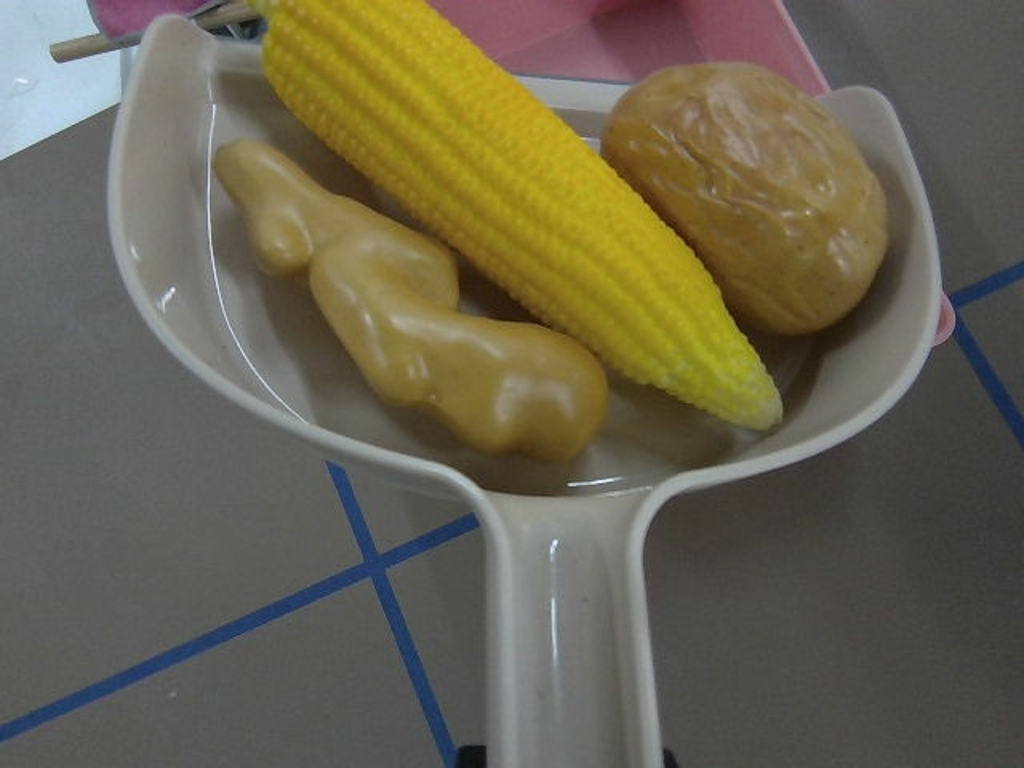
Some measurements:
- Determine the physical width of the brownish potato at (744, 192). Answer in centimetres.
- 5.1 cm
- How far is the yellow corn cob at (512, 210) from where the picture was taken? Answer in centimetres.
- 18.0 cm
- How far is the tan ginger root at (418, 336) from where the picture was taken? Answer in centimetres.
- 17.2 cm
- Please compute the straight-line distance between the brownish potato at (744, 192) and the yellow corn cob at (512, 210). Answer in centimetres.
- 5.7 cm
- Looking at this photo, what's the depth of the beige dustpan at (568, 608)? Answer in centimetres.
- 13.5 cm
